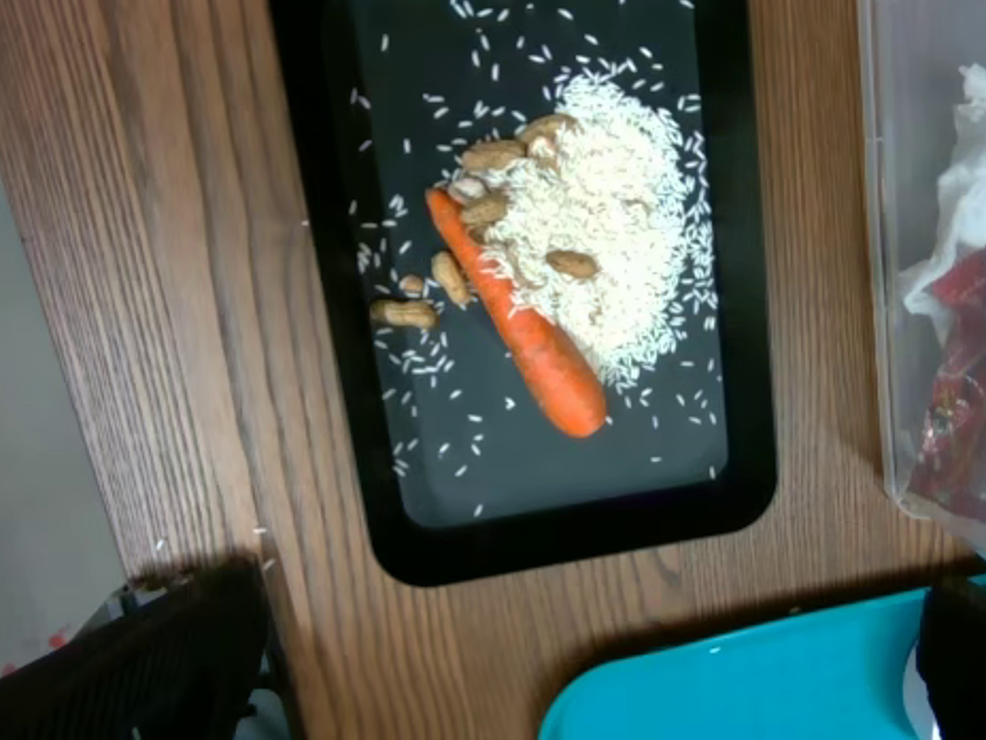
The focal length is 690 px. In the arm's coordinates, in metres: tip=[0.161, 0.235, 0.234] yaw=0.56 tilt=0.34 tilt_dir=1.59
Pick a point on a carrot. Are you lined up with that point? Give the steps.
Carrot: at (562, 381)
Spot straight below the gripper: (502, 349)
Offset right in the image: about 0.025 m
Offset up in the image: about -0.012 m
Image right, in the arm's axes = (cos(yaw), sin(yaw)) = (cos(0.56), sin(0.56)) = (0.847, 0.531)
Image up, in the arm's axes = (-sin(yaw), cos(yaw)) = (-0.531, 0.847)
Move = offset right * image right + offset up * image up = 0.025 * (0.847, 0.531) + (-0.012) * (-0.531, 0.847) = (0.028, 0.003) m
Target = tip + move = (0.161, 0.235) + (0.028, 0.003) = (0.189, 0.238) m
Length of the move = sqrt(0.028^2 + 0.003^2) = 0.028 m
Lined up (within 0.02 m)? 0.028 >= 0.02, so no
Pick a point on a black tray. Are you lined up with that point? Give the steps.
Black tray: at (666, 481)
Spot straight below the gripper: (502, 349)
Offset right in the image: about 0.083 m
Offset up in the image: about -0.070 m
Image right, in the arm's axes = (cos(yaw), sin(yaw)) = (cos(0.56), sin(0.56)) = (0.847, 0.531)
Image up, in the arm's axes = (-sin(yaw), cos(yaw)) = (-0.531, 0.847)
Move = offset right * image right + offset up * image up = 0.083 * (0.847, 0.531) + (-0.070) * (-0.531, 0.847) = (0.107, -0.015) m
Target = tip + move = (0.161, 0.235) + (0.107, -0.015) = (0.268, 0.220) m
Length of the move = sqrt(0.107^2 + (-0.015)^2) = 0.108 m
Lined up (within 0.02 m)? 0.108 >= 0.02, so no
